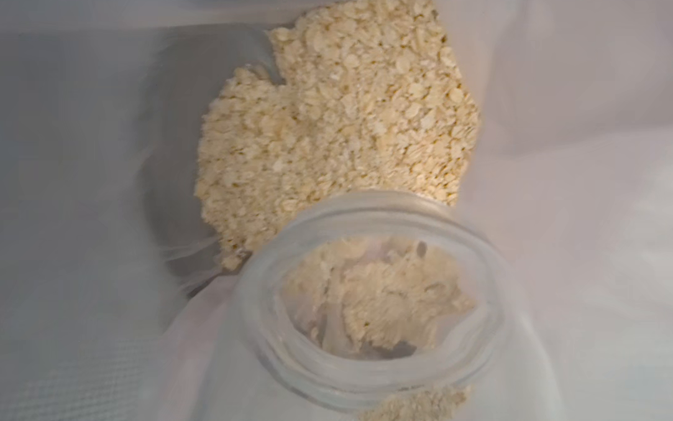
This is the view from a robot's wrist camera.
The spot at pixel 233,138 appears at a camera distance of 25.6 cm.
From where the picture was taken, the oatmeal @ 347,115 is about 23.7 cm away.
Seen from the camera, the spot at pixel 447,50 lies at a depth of 22.9 cm.
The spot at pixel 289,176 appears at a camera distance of 24.5 cm.
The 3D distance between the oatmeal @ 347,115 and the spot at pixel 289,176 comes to 4.6 cm.
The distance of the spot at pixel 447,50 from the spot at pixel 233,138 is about 12.7 cm.
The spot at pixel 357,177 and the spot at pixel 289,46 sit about 7.3 cm from each other.
